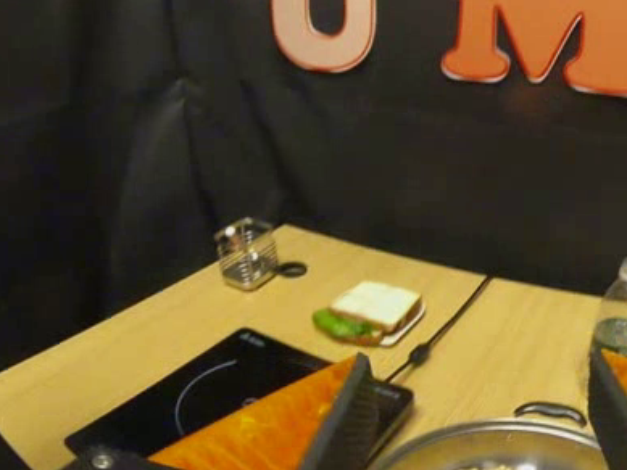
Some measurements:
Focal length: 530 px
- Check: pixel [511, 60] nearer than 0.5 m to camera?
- No.
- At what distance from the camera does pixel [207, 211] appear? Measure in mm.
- 1252 mm.
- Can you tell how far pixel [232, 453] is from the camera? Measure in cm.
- 10.0 cm.
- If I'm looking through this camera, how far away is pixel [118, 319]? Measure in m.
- 0.773 m.
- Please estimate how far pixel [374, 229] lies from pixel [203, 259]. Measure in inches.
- 19.2 in.
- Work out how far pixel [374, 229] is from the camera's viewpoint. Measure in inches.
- 39.3 in.
